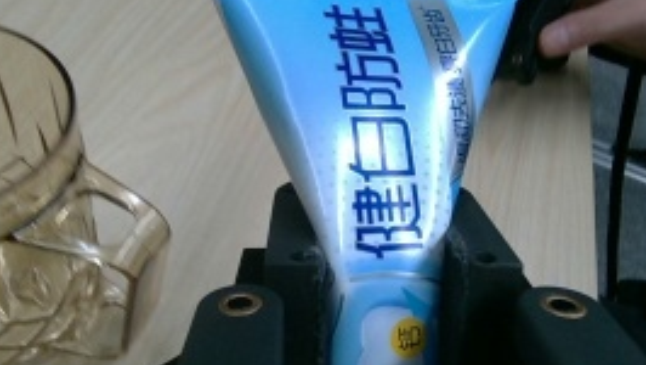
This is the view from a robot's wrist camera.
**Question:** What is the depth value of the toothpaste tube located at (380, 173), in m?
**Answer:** 0.086 m

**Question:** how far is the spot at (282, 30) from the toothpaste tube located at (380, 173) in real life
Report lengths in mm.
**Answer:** 30 mm

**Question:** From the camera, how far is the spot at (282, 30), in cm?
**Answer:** 9.1 cm

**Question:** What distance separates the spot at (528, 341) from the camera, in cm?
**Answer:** 6.7 cm

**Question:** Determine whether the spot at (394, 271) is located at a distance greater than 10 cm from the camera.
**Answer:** No

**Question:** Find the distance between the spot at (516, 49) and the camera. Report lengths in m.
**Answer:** 0.299 m

